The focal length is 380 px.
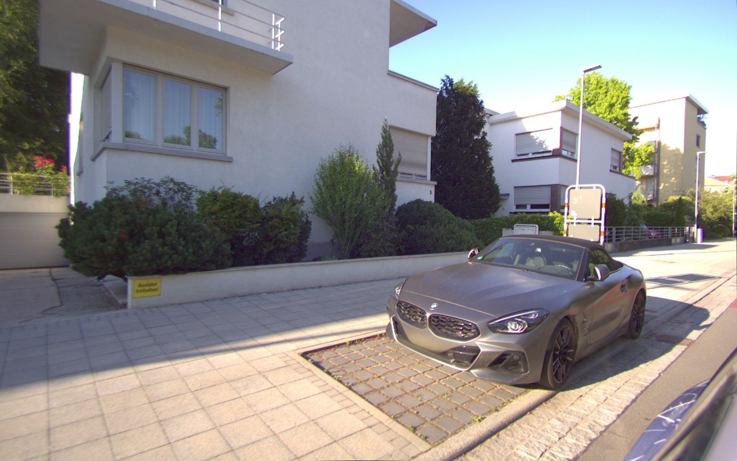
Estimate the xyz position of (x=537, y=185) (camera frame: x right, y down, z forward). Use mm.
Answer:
(10084, -2256, 22023)

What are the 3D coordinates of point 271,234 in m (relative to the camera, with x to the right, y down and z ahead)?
(-1.91, 0.16, 7.91)

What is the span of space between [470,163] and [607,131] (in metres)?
14.0

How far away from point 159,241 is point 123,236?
45 centimetres

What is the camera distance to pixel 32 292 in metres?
6.29

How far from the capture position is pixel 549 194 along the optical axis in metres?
21.6

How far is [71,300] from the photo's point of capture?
18.8 feet

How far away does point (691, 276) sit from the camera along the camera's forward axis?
10.8 m

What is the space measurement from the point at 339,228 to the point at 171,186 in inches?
155

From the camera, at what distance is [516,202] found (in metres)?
23.1

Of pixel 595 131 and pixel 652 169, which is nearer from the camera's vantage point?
pixel 595 131

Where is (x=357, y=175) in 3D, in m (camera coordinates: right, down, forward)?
(-0.15, -1.19, 9.27)

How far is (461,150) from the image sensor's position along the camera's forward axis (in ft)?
57.6

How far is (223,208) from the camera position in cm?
712

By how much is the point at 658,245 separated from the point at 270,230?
77.0 ft

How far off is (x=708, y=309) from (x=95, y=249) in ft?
32.9

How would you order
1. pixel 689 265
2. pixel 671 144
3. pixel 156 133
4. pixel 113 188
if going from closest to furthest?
pixel 113 188, pixel 156 133, pixel 689 265, pixel 671 144

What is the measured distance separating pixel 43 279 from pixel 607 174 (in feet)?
96.6

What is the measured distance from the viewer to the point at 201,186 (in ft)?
28.4

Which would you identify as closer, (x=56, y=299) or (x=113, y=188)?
(x=56, y=299)

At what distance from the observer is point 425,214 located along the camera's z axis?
11413mm

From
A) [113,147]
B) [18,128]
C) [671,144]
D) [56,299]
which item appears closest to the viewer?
[56,299]

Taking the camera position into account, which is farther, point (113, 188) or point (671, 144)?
point (671, 144)
